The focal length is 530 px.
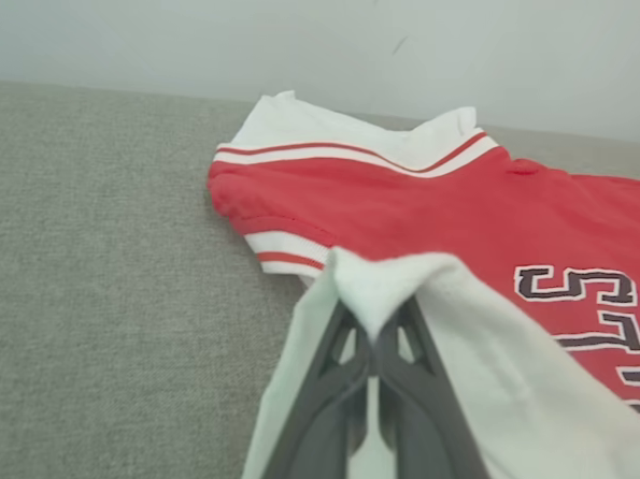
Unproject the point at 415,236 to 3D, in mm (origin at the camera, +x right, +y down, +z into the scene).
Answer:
(45, -1, 249)

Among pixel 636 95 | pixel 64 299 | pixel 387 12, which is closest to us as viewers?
pixel 64 299

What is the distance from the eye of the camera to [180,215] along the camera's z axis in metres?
0.233

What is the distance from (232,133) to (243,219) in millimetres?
93

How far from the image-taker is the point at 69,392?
15.9cm

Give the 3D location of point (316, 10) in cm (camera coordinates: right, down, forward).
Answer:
(-0.3, -19.7, 46.9)

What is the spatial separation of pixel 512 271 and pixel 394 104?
0.323 meters

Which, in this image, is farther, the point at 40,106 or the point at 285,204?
the point at 40,106

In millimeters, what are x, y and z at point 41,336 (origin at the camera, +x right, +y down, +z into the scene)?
(-89, 32, 172)

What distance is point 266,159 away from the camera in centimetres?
27.1

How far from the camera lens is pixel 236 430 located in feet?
0.524

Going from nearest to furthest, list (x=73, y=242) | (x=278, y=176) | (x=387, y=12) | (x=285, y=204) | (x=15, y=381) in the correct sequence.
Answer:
(x=15, y=381)
(x=73, y=242)
(x=285, y=204)
(x=278, y=176)
(x=387, y=12)

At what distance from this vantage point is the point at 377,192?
27.4cm

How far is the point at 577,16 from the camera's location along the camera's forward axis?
0.520 m

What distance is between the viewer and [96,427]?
0.152 m

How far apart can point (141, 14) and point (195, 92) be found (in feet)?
0.244

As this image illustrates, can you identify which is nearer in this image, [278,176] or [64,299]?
[64,299]

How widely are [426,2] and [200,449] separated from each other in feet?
1.476

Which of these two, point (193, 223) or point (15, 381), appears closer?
point (15, 381)

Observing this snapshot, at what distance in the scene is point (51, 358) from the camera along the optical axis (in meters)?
0.167

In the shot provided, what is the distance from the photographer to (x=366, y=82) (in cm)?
51.8

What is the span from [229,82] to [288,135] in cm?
22.4

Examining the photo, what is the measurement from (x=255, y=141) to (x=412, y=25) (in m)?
0.283
